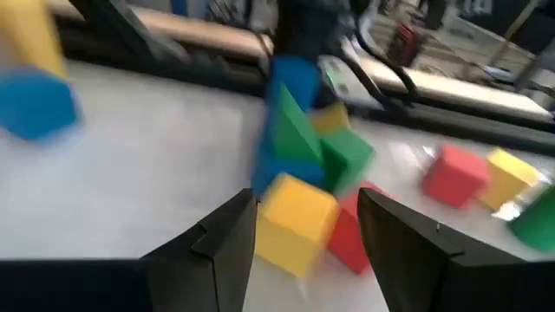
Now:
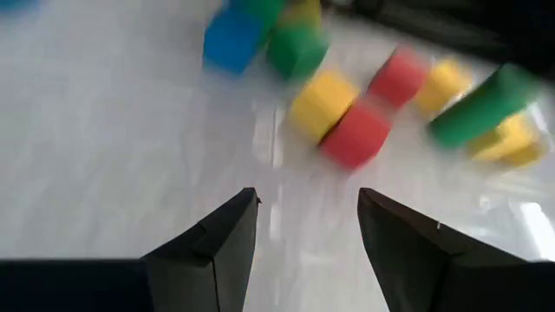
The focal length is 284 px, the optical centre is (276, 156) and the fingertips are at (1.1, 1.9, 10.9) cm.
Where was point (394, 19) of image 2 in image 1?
[429, 119]
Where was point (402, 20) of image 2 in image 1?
[438, 119]
